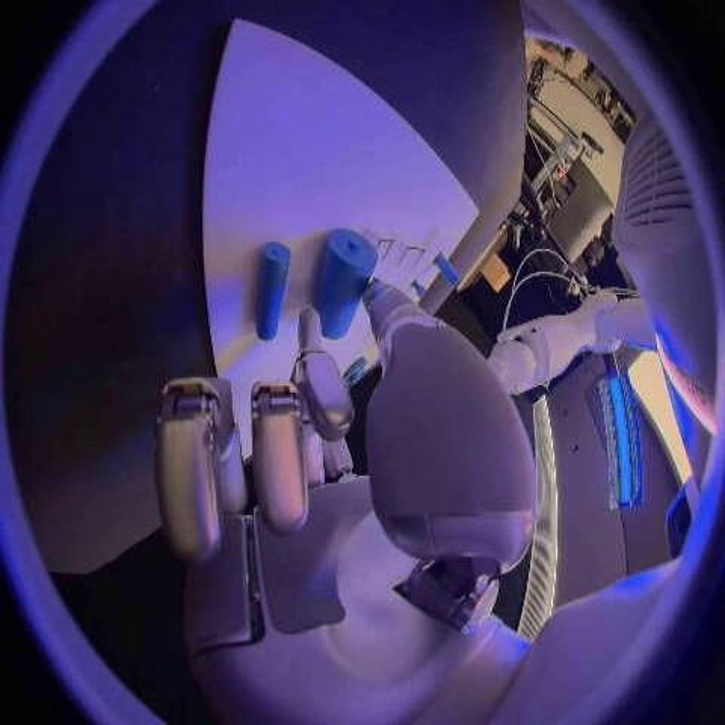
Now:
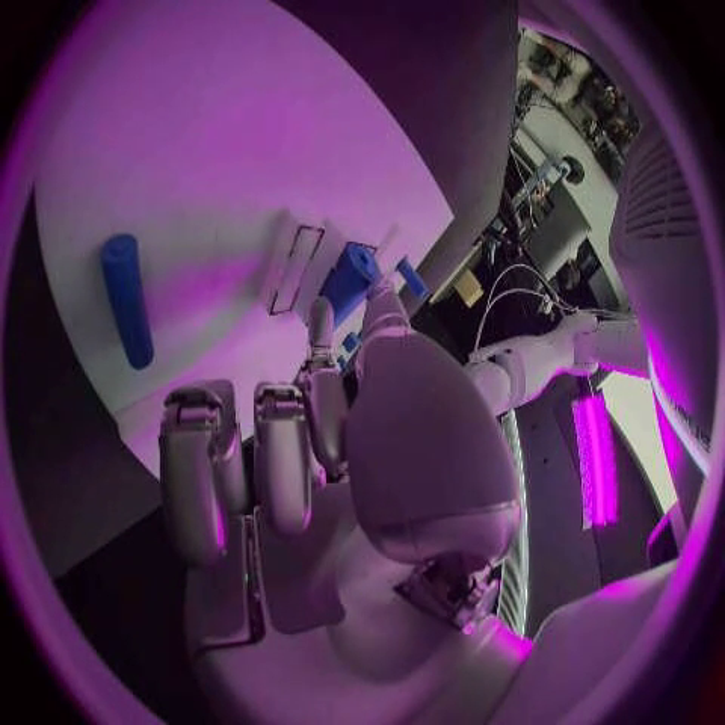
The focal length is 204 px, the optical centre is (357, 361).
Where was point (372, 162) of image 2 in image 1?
[421, 187]
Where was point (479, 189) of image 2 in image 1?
[500, 184]
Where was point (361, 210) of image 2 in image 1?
[412, 221]
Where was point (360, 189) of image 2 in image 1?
[412, 207]
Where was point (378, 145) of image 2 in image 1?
[425, 175]
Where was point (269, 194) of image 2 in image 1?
[359, 217]
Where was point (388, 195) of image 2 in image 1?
[430, 207]
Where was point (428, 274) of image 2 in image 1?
[458, 263]
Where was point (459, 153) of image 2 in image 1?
[482, 162]
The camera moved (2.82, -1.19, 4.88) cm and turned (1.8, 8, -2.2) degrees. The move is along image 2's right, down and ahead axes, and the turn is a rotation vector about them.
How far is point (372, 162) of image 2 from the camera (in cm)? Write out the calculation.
Same point in image 1: (421, 187)
Lens distortion: too large to triangulate
Estimated depth: about 10.4 cm
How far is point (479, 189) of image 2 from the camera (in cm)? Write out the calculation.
Same point in image 1: (500, 184)
Lens distortion: too large to triangulate
Estimated depth: about 25.9 cm
